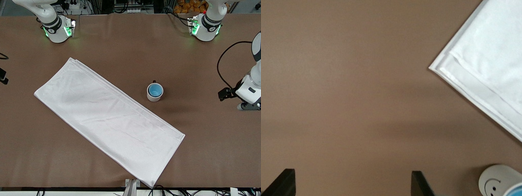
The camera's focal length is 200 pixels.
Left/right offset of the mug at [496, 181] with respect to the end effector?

Right 10.8 inches

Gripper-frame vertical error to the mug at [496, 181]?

Down 4.5 inches

